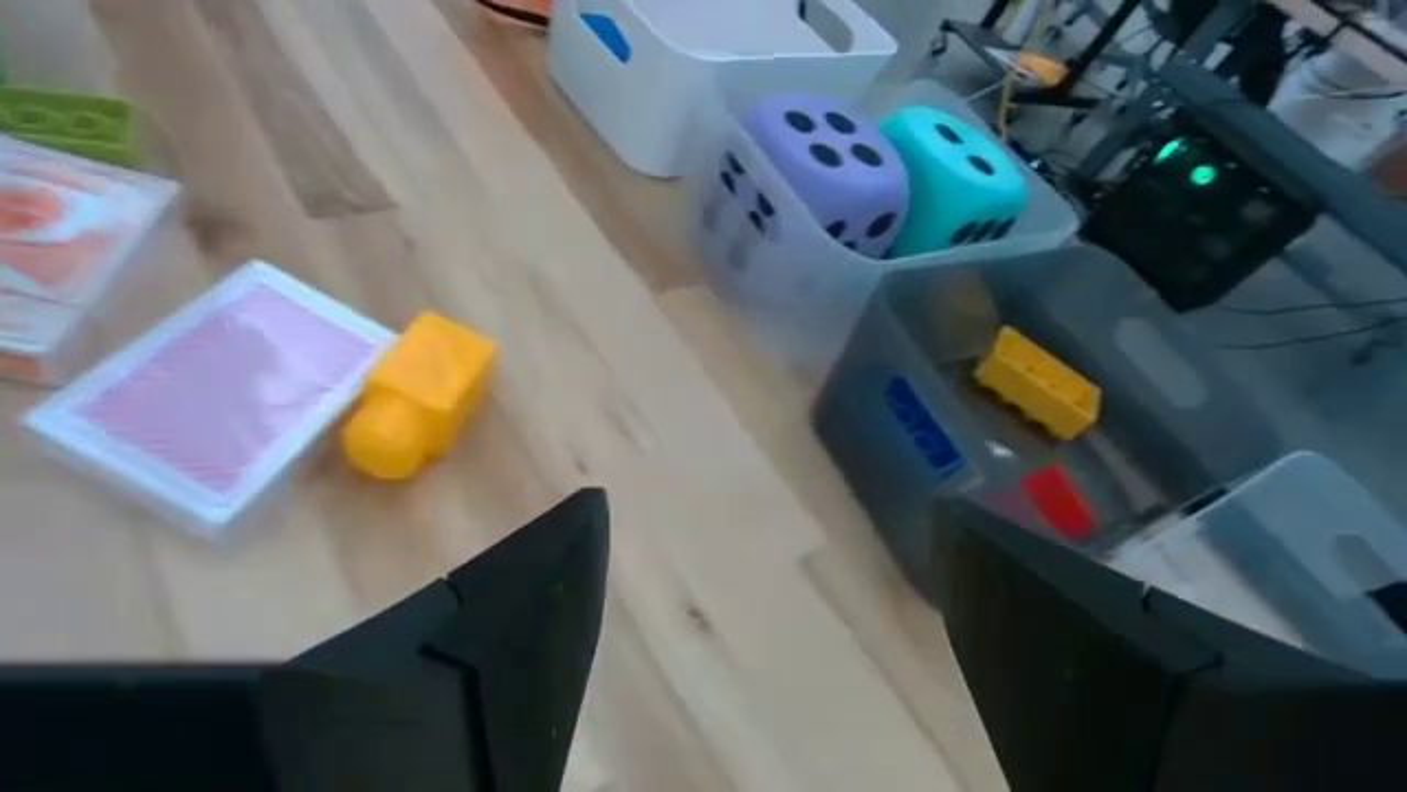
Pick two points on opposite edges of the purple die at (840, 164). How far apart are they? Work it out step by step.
Physical size ≈ 8.8 cm
Edge pixels: (785, 95), (895, 232)
Size in the image = √((895 − 785)² + (232 − 95)²) = 176 px
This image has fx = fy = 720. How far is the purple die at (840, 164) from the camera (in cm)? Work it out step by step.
Depth = focal length × physical size / size in the image = 720 × 8.8 / 176 = 36.0 cm
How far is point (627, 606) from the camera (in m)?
0.260
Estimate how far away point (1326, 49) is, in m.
2.339
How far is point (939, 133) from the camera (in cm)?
39.6
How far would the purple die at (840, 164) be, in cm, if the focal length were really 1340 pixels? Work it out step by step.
Depth = focal length × physical size / size in the image = 1340 × 8.8 / 176 = 67.0 cm
